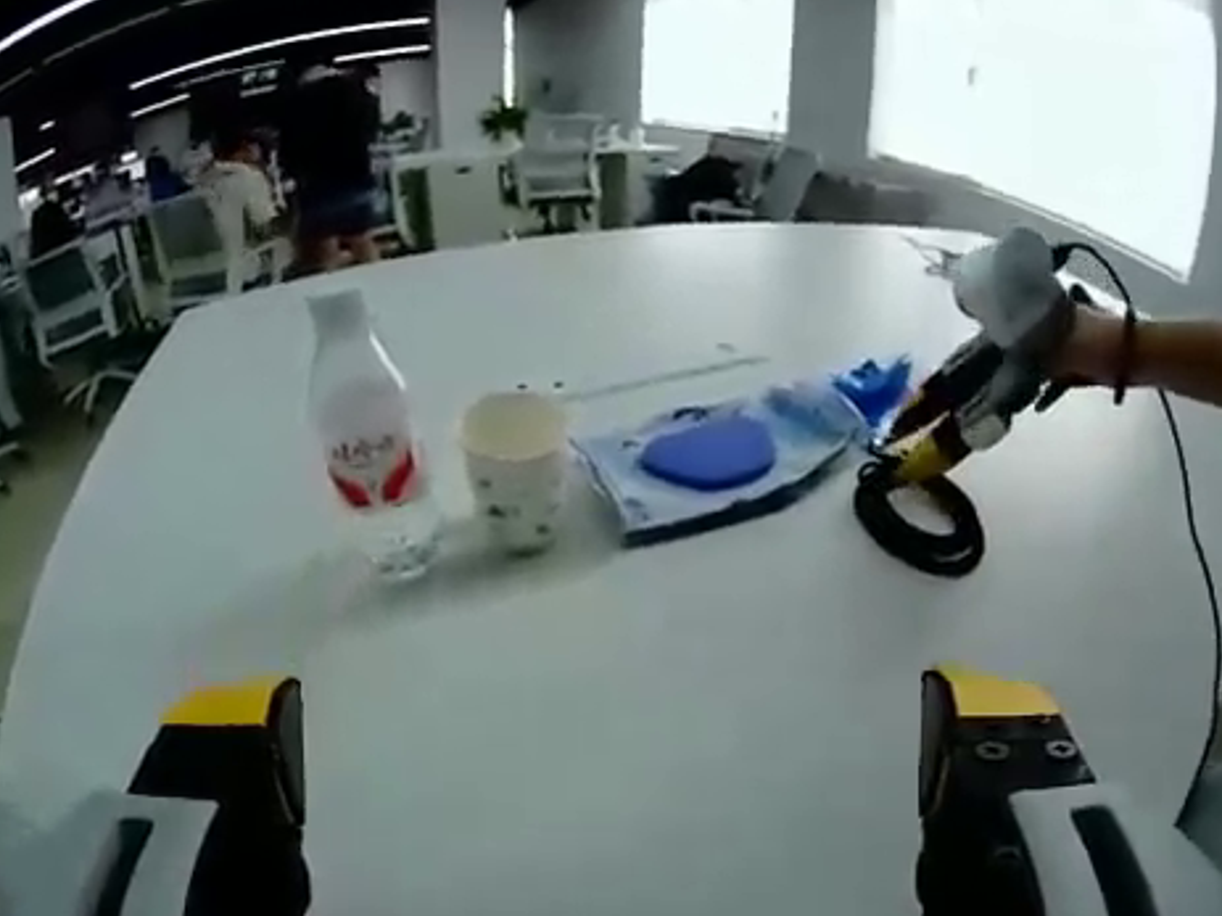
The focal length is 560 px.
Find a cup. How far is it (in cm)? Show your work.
Position in the image: (513, 428)
Edge pixels: (513, 392), (513, 553)
Span in pixels = 553 - 392 = 161 px
Real span ~ 9.9 cm
Distance = focal length * real span / span in pixels = 560 * 9.9 / 161 = 34.4 cm
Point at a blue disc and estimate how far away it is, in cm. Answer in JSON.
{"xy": [729, 452], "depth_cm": 41.0}
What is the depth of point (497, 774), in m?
0.22
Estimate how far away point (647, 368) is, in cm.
55.0
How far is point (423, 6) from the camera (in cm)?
431.6
